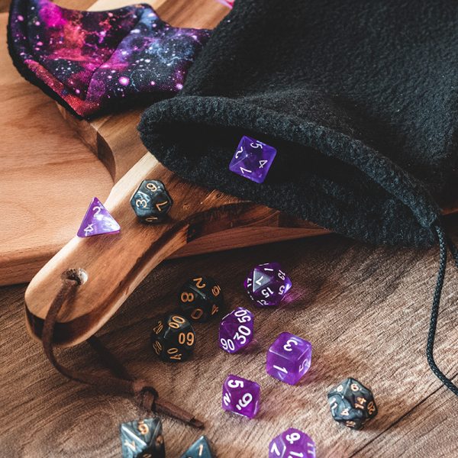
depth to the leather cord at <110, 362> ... 17.7 inches
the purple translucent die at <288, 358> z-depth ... 17.5 inches
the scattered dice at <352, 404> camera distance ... 17.0 inches
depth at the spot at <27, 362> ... 18.1 inches
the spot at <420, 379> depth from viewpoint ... 17.8 inches
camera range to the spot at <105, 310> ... 17.0 inches
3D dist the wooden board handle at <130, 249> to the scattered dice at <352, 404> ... 4.4 inches
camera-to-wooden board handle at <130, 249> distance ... 17.5 inches
